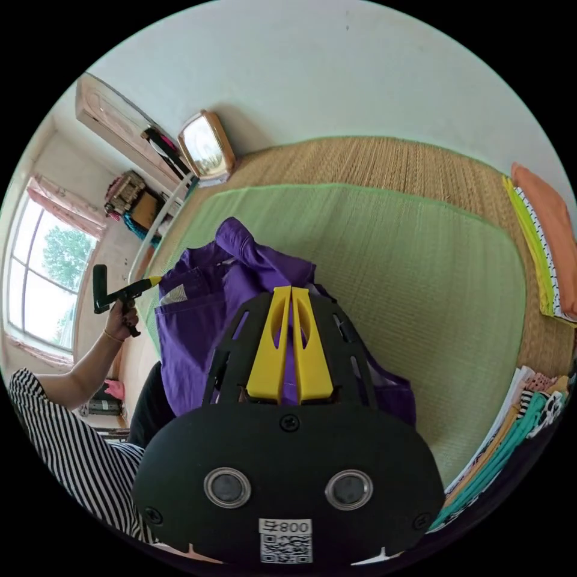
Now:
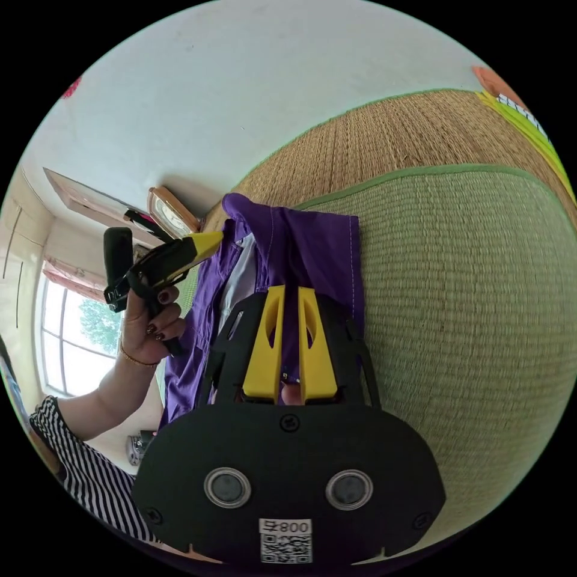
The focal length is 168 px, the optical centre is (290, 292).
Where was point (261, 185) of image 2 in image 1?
[337, 157]
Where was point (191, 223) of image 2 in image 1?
[228, 156]
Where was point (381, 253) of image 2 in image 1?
[432, 235]
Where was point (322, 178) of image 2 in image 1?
[399, 181]
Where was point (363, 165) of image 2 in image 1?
[425, 188]
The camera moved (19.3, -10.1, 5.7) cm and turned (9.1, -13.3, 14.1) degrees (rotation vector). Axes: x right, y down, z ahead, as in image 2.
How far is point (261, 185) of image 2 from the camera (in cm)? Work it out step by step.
In image 1: (337, 157)
Lens distortion: too large to triangulate
Depth ≈ 33.2 cm
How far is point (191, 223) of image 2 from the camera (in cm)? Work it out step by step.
In image 1: (228, 156)
Lens distortion: too large to triangulate
Depth ≈ 61.3 cm
